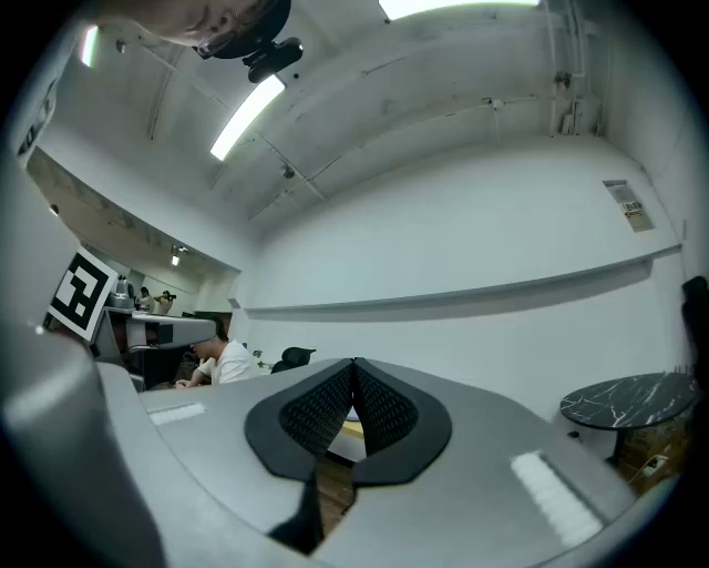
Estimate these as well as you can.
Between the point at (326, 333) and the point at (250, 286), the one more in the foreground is the point at (326, 333).
